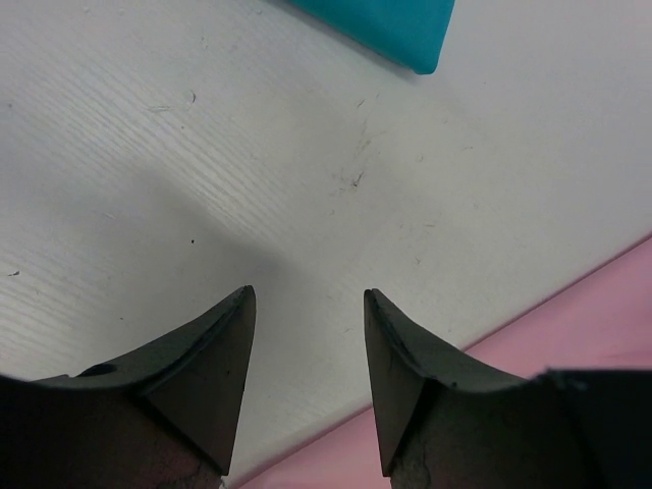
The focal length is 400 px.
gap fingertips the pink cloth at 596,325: 12.1 in
